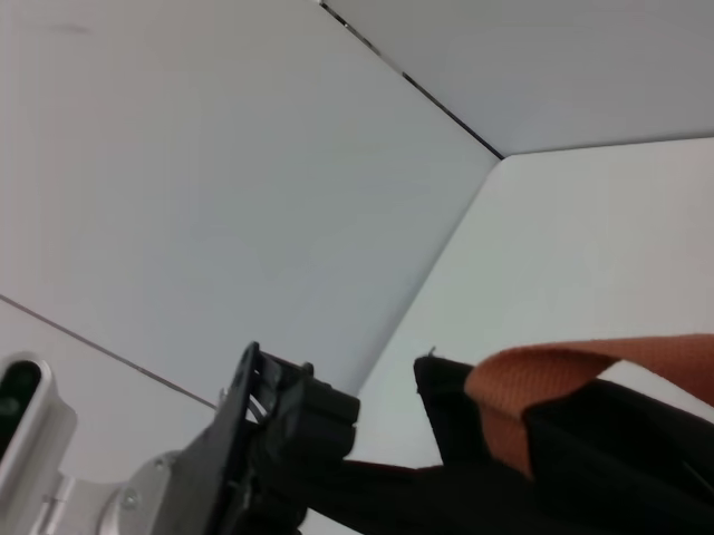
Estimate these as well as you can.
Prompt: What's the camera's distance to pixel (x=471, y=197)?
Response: Around 78.1cm.

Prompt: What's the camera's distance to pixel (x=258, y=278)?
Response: Around 70.9cm.

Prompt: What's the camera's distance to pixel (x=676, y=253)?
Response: Around 48.1cm.

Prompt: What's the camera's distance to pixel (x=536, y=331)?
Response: Around 56.0cm.

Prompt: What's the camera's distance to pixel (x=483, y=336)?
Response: Around 61.4cm.

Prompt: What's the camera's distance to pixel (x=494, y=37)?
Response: Around 57.2cm.

